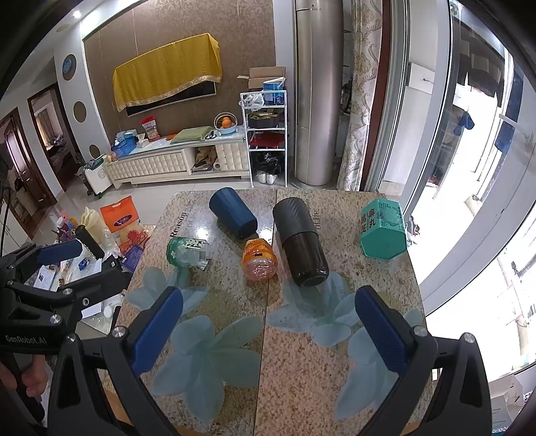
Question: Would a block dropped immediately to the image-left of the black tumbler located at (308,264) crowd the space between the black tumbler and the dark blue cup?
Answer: Yes.

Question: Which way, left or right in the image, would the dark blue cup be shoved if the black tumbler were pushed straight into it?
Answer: Left.

